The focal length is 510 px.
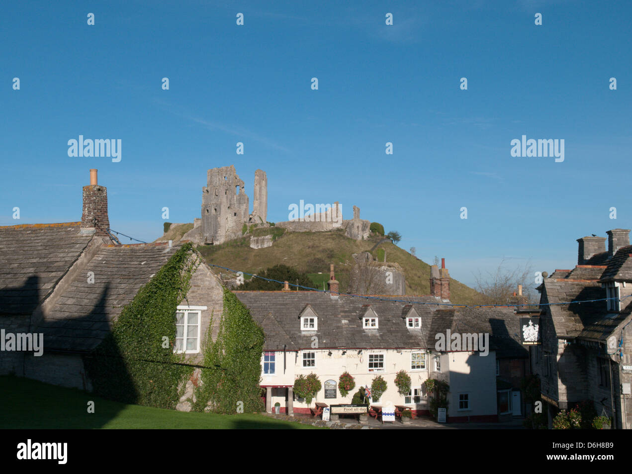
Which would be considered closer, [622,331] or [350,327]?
[622,331]

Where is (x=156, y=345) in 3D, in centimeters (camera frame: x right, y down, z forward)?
(-542, 371, 1726)

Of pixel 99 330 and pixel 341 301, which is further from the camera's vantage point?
pixel 341 301

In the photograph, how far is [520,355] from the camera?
130ft

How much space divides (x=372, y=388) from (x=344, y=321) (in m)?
5.33

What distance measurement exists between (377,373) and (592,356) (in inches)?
712

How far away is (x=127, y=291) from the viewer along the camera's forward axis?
1774 cm

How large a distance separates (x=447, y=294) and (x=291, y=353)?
53.3 ft

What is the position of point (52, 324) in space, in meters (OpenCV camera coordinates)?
(-9.12, 3.01, 17.53)

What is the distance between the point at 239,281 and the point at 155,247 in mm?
55327

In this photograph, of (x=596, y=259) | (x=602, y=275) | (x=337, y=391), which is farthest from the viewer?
(x=337, y=391)

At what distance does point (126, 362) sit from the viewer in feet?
53.8

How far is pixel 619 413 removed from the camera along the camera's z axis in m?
17.7

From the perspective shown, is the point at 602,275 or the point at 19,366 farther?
the point at 602,275

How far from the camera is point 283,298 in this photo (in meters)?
38.6

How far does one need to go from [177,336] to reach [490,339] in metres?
28.2

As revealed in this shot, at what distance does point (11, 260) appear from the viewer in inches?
801

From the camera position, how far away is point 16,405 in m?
13.3

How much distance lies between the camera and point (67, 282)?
62.6 ft

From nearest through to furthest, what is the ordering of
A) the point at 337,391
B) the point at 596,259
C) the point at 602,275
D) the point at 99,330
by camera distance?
the point at 99,330 → the point at 602,275 → the point at 596,259 → the point at 337,391

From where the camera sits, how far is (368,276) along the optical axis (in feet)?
237

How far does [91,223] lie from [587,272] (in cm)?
2287

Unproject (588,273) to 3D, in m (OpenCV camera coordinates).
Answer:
(13.17, 1.75, 24.49)
